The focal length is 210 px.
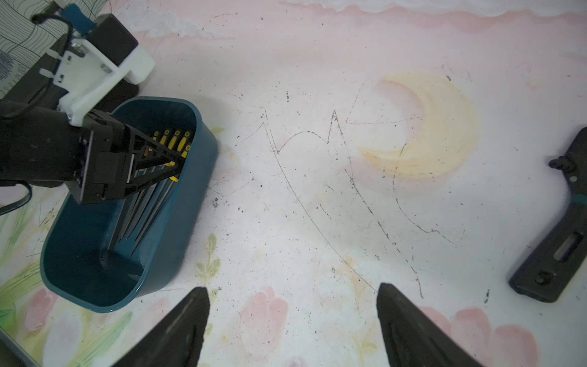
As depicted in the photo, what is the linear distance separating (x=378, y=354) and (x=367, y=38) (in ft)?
1.297

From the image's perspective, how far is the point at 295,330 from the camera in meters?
0.228

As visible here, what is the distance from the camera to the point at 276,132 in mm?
310

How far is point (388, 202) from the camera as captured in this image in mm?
247

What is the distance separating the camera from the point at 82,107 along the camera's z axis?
0.570ft

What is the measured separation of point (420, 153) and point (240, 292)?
274 millimetres

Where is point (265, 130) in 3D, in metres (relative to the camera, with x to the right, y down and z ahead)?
(-0.039, -0.071, 0.315)

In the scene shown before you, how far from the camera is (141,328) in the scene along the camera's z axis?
0.864 ft

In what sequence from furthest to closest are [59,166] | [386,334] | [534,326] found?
[534,326]
[59,166]
[386,334]

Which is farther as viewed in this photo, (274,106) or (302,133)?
(274,106)

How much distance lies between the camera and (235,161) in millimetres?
310

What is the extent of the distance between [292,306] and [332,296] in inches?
1.87

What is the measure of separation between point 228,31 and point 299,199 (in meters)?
0.348

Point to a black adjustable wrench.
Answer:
[553,241]

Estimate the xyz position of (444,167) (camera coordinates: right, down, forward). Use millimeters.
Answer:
(185, -14, 246)

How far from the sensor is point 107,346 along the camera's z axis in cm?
26.6

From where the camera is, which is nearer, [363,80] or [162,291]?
[162,291]

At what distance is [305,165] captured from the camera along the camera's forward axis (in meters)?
0.285

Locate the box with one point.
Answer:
(178, 222)
